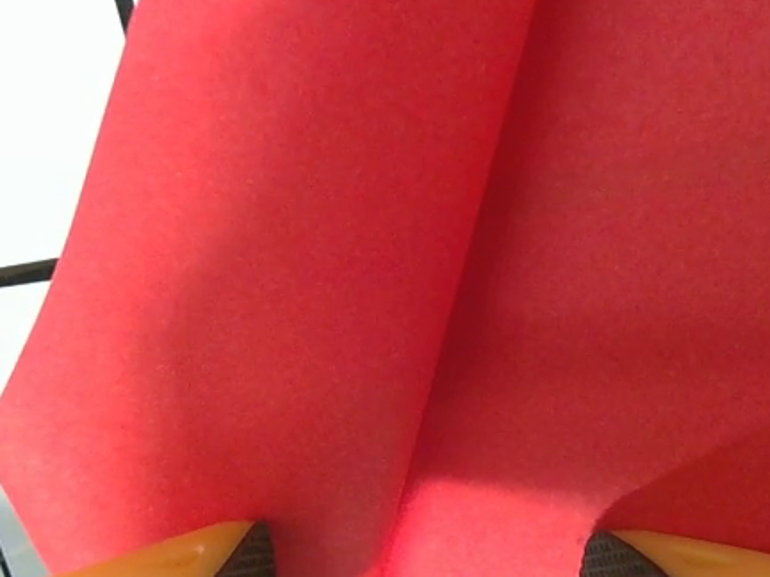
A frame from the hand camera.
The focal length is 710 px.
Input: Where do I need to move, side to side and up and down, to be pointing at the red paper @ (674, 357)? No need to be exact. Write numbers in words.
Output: Right twenty-five millimetres and up thirty-two millimetres
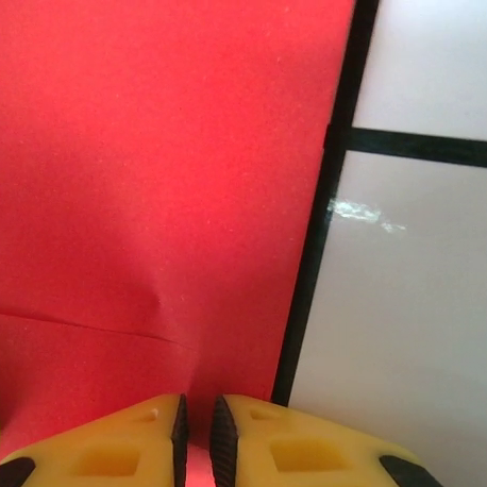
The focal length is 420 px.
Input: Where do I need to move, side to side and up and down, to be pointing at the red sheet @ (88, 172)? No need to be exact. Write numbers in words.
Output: Left twenty-eight millimetres and up forty-six millimetres
